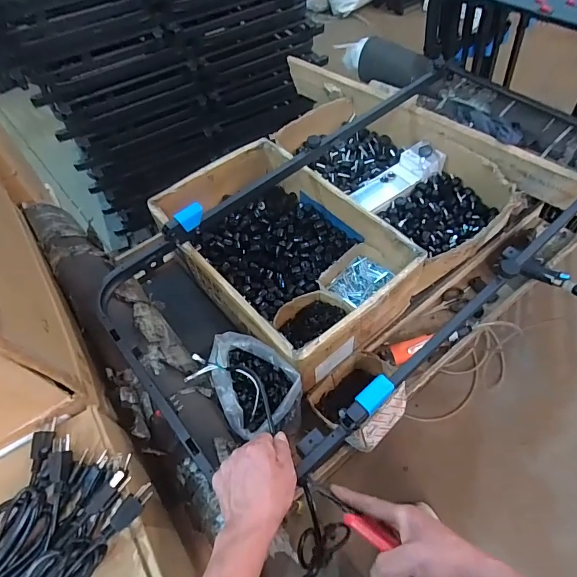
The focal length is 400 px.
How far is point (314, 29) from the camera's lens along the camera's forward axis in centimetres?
164.9

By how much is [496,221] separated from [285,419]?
62.6 centimetres

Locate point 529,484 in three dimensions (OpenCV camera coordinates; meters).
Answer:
(0.801, 0.649, 1.342)

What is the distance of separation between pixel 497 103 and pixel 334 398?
0.854 metres

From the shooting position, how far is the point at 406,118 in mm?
1088

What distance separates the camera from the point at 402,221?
3.302 feet

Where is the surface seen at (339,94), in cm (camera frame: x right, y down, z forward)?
(14.9, -56.8, 118.6)

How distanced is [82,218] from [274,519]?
218.7 centimetres

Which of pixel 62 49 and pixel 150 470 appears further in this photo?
pixel 62 49

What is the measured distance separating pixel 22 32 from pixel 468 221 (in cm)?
136.8

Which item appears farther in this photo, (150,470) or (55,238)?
(55,238)

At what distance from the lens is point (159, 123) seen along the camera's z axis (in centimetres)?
157.8

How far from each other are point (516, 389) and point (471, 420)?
21.2 centimetres

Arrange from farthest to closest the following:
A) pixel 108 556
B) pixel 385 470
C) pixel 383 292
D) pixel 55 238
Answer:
pixel 385 470 → pixel 55 238 → pixel 383 292 → pixel 108 556

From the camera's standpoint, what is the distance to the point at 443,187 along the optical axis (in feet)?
3.490

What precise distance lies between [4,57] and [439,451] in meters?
1.849

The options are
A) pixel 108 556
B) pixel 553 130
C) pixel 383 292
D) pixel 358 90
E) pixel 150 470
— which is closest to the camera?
pixel 108 556

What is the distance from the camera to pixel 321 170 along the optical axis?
115.0cm

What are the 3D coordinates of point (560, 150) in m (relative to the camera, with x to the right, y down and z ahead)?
(0.643, -0.325, 0.954)

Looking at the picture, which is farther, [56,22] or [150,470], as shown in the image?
[56,22]

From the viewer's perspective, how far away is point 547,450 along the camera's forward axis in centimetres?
138.2

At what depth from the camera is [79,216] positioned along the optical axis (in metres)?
2.166

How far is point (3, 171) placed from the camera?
2.821ft
